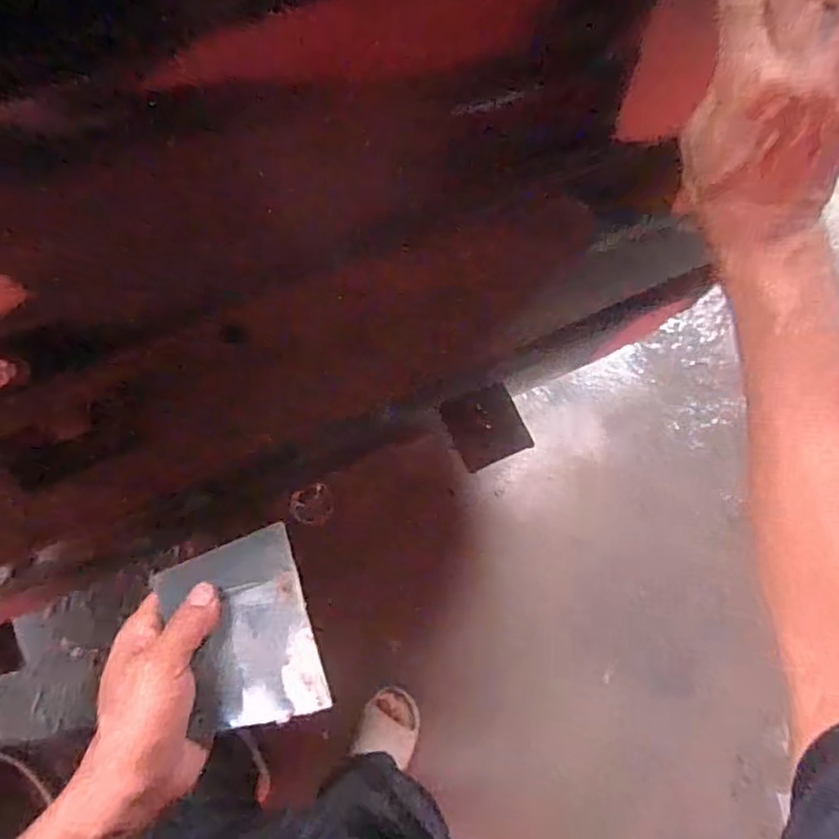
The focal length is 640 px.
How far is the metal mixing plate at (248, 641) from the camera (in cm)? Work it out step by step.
Opposite edges: (226, 543), (279, 724)
True span ~ 12.2 cm
Apparent span = sqrt((279 - 226)**2 + (724 - 543)**2) = 189 px
Distance from the camera = focal length * true span / apparent span = 640 * 12.2 / 189 = 41.3 cm
